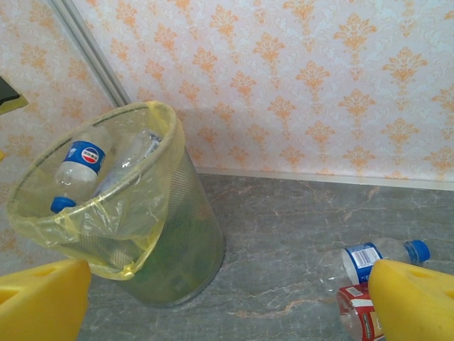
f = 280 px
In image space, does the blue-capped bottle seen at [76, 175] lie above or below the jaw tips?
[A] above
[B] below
A
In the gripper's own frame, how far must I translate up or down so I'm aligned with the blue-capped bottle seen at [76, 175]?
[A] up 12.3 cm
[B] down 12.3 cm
B
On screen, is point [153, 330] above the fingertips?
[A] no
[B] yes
A
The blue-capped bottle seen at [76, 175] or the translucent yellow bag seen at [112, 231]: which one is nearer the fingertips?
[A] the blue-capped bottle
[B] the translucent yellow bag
B
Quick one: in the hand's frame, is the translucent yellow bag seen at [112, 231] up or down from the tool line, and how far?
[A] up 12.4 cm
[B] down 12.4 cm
B
